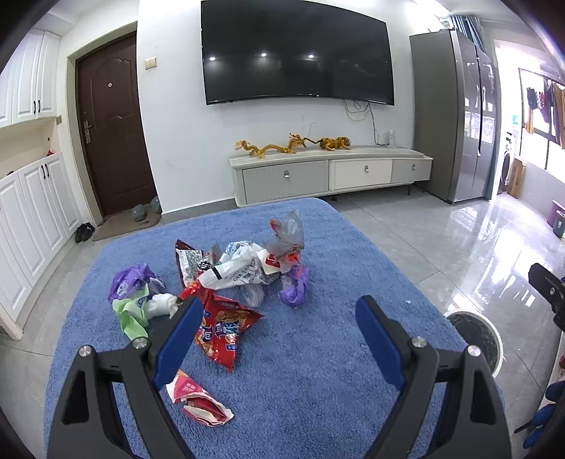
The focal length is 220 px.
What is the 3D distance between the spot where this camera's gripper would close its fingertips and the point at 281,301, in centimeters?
16.3

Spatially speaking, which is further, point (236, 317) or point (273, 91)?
point (273, 91)

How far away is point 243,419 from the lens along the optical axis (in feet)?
0.50

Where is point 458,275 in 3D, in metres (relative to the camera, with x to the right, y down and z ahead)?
(0.970, 0.204, 0.866)

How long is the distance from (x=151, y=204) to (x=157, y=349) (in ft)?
6.81

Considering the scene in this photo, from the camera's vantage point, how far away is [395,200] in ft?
5.54

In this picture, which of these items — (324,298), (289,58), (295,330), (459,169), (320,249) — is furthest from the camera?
(459,169)

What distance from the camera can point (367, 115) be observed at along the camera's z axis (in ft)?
5.14

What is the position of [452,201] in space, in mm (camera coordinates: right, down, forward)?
(1644, -344, 1551)

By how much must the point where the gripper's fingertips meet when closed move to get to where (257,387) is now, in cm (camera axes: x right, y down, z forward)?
(-2.2, 12.0, 5.4)

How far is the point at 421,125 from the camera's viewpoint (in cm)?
162.9

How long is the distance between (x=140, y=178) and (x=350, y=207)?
203.8cm

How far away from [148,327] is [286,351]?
18.9cm

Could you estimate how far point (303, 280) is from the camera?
27.4cm

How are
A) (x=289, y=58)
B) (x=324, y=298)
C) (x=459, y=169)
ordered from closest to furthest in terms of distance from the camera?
1. (x=324, y=298)
2. (x=289, y=58)
3. (x=459, y=169)

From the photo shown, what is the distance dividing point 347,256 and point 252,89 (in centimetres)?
137.3

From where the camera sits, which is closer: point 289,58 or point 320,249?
point 320,249

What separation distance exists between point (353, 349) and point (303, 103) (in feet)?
5.39

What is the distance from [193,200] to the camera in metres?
1.56

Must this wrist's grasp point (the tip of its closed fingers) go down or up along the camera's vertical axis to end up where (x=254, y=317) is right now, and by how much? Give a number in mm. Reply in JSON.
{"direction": "down", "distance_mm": 59}

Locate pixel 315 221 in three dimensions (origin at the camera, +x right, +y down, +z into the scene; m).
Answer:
(0.077, -0.034, 0.456)

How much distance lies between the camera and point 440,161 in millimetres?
1559

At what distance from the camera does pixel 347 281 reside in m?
0.30

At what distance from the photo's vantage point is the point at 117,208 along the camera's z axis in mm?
1927

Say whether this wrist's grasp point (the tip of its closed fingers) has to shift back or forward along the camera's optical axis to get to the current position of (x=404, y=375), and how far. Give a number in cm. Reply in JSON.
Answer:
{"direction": "back", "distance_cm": 7.6}

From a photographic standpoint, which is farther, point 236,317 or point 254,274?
point 254,274

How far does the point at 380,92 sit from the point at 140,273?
204.1 centimetres
